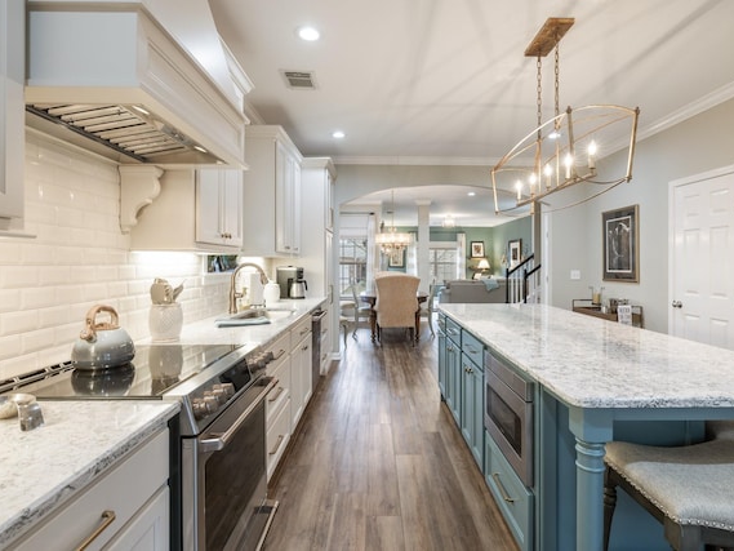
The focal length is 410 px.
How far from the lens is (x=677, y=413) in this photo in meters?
1.18

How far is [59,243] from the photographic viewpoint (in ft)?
5.23

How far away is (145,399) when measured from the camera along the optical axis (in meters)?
1.15

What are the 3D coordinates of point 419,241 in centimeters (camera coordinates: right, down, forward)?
(111, -70, 854)

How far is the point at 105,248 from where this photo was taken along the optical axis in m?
1.85

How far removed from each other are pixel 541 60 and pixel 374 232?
6.73 meters

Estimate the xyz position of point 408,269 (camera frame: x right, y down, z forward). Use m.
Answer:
(1.27, -0.20, 12.46)

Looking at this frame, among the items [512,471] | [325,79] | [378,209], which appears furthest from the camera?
[378,209]

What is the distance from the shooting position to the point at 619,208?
4785mm

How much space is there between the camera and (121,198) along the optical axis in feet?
6.43

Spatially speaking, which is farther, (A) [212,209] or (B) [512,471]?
(A) [212,209]

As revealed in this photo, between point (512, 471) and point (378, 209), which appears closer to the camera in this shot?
point (512, 471)

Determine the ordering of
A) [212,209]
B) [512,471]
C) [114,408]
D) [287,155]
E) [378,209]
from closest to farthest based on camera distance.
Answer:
[114,408] → [512,471] → [212,209] → [287,155] → [378,209]

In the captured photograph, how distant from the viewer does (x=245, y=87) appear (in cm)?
259

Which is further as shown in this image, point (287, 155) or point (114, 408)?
point (287, 155)

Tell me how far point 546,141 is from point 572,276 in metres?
1.83

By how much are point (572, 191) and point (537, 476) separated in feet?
16.0

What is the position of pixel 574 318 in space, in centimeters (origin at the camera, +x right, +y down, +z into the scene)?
(147, 30, 286)

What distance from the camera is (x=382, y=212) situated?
10.0 meters

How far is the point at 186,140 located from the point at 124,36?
500 millimetres

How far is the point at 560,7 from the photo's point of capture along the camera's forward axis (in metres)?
2.20

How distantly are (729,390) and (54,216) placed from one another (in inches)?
92.3

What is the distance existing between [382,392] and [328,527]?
2.07 metres
